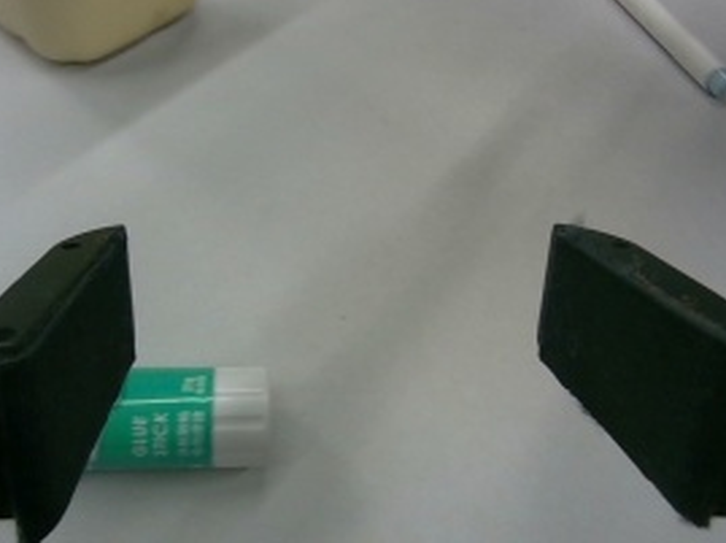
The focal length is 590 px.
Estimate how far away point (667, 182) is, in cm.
23.8
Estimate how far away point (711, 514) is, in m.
0.07
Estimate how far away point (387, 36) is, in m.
0.28
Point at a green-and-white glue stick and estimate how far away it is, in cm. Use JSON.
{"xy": [190, 411], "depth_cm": 14.4}
